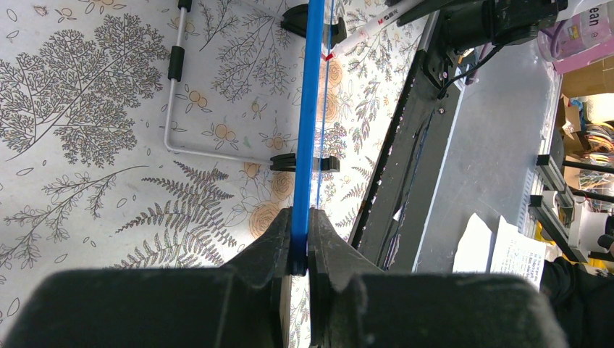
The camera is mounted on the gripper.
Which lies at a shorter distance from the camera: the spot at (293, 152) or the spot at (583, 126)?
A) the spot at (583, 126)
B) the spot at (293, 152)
B) the spot at (293, 152)
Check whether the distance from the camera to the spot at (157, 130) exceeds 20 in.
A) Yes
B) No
B) No
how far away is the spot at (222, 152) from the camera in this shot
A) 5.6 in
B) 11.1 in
B) 11.1 in
